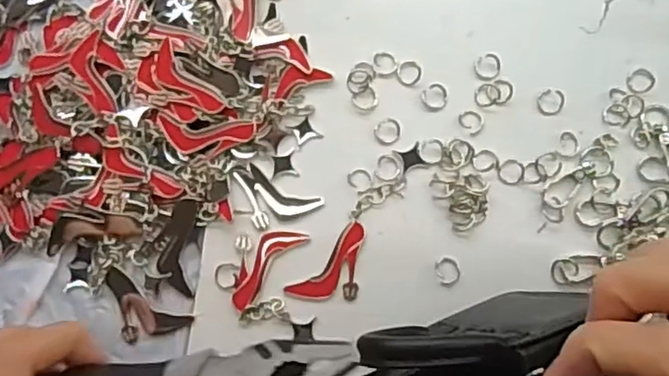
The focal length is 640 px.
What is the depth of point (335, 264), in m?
0.30
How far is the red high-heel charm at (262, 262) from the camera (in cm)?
30.8
